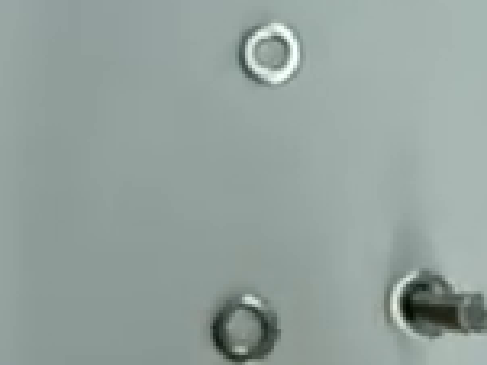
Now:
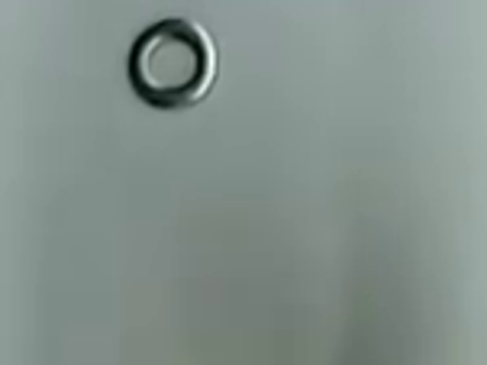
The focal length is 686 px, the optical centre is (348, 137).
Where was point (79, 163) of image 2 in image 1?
[204, 123]
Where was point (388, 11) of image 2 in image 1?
[412, 18]
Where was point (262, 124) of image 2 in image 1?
[333, 94]
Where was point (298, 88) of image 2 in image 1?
[355, 70]
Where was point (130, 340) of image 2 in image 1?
[246, 245]
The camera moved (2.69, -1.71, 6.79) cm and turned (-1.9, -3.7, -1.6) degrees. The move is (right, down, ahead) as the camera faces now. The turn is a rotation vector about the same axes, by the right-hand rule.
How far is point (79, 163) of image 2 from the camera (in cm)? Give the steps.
In image 1: (204, 123)
Lens distortion: too large to triangulate
Depth ≈ 13.6 cm
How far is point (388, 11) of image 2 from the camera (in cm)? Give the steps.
In image 1: (412, 18)
Lens distortion: small
Without the rotation = (412, 18) rotated by (1.9, 3.7, 1.6) degrees = (461, -4)
Disparity in x = 461 − 388 = 73 px
Pixels from centre = 461 − 348 = 113 px
Depth = (focal length × move right − pixels from centre × move ahead) / disparity = (686 × 2.69 − 113 × 6.79) / 73 = (1845.34 − 767.27) / 73 = 1078.07 / 73 = 14.8 cm
